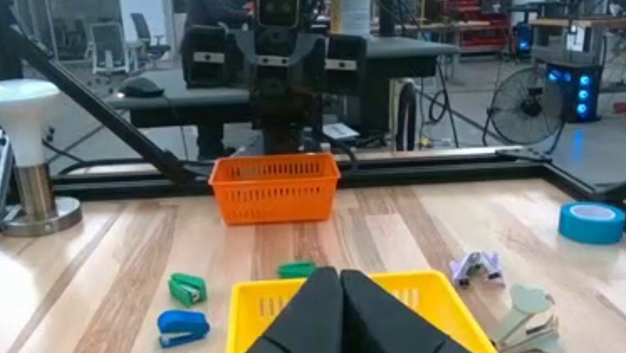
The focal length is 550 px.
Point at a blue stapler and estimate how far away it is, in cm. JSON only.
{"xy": [183, 326], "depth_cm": 42.2}
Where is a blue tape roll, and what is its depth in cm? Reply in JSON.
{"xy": [591, 221], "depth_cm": 55.7}
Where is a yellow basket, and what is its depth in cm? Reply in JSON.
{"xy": [423, 289], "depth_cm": 39.0}
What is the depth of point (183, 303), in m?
0.48
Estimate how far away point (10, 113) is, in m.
0.61
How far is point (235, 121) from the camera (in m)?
1.18
